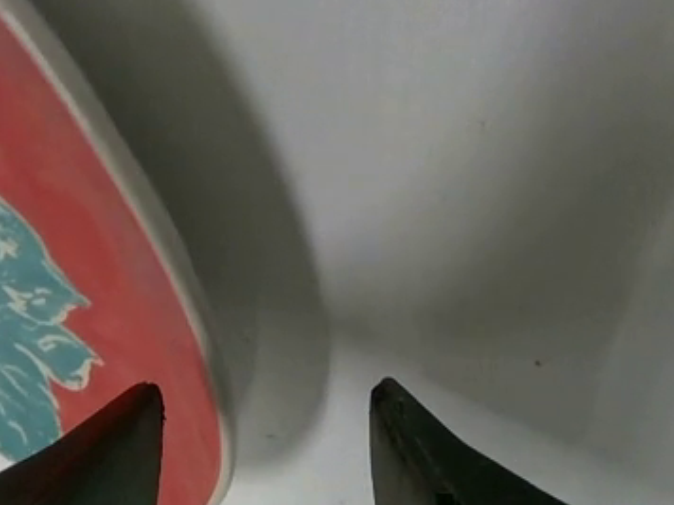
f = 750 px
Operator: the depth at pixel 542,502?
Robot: Approximately 8.6 centimeters.
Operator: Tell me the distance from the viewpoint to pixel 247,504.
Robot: Approximately 24.0 centimeters.
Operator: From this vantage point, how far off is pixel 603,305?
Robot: Approximately 12.7 centimeters.
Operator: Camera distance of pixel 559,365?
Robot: Approximately 13.8 centimeters.
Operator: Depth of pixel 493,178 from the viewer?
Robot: Approximately 12.4 centimeters.
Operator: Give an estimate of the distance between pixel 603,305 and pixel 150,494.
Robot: Approximately 8.5 centimeters.
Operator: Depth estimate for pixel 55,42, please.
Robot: Approximately 12.4 centimeters.
